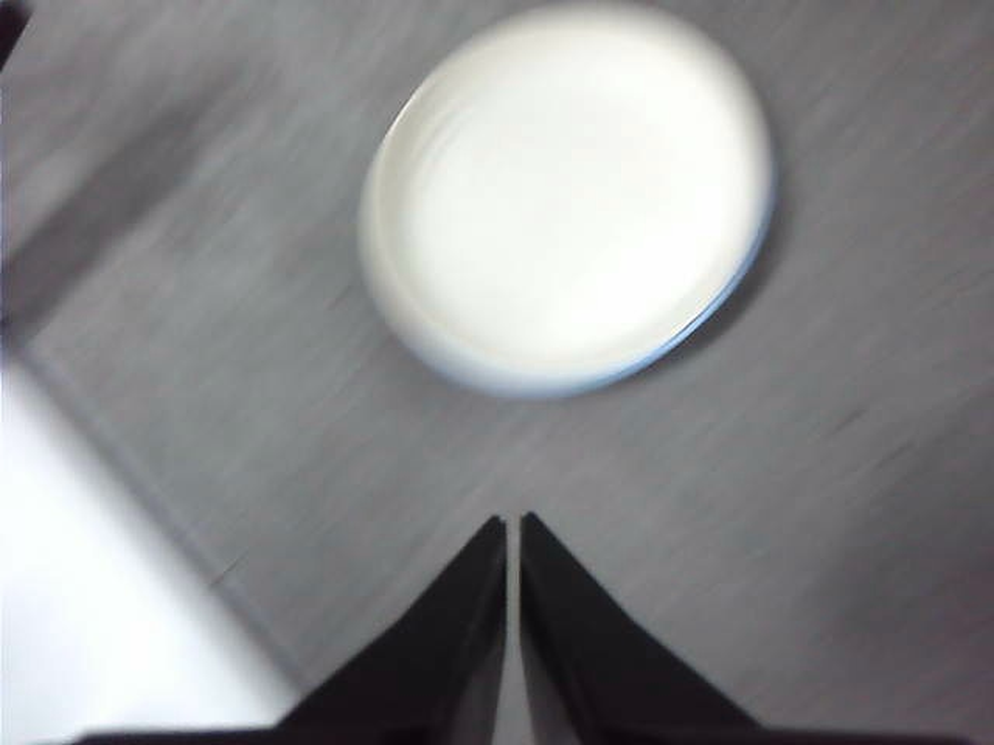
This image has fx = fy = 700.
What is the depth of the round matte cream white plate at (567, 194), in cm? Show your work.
Real size ≈ 24.9 cm
Opposite edges: (414, 350), (717, 47)
Size in the image = √((717 − 414)² + (350 − 47)²) = 429 px
Depth = focal length × real size / size in the image = 700 × 24.9 / 429 = 40.6 cm
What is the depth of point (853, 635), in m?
0.292
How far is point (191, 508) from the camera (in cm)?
38.4
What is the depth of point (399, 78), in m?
0.456
